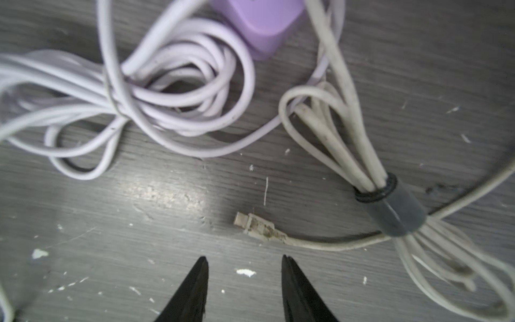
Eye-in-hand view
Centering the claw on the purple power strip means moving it 0.004 metres to the right and 0.100 metres up.
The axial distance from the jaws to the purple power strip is 0.007 metres.
